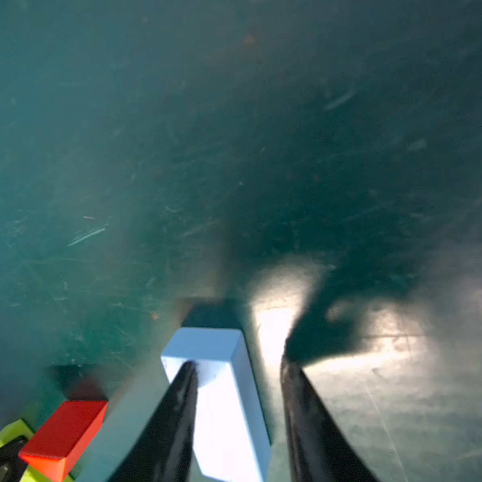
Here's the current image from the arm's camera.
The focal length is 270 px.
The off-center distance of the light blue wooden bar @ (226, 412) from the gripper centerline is 0.7 cm to the left.
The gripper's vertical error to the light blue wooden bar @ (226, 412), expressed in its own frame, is 1.0 cm down.
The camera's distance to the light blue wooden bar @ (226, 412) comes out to 9.8 cm.
